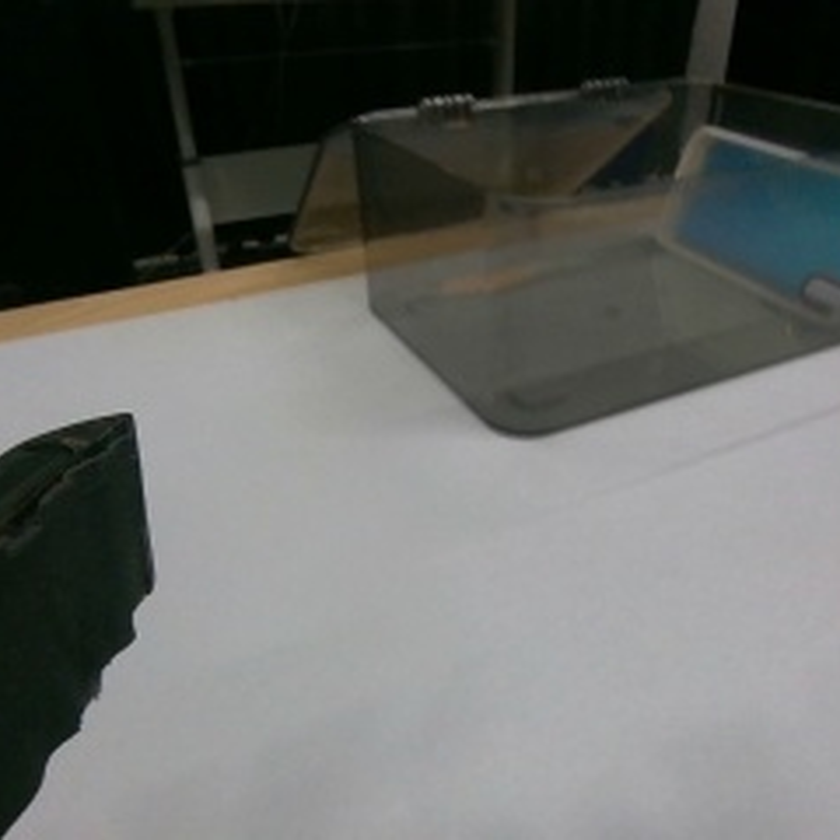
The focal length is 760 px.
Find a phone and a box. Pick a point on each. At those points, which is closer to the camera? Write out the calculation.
Phone: pixel (782, 218), depth: about 30.8 cm
Box: pixel (628, 236), depth: about 27.6 cm
Depths: 27.6 < 30.8
Answer: box
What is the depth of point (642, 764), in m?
0.19
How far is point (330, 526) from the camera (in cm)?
26.3
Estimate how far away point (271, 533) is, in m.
0.26
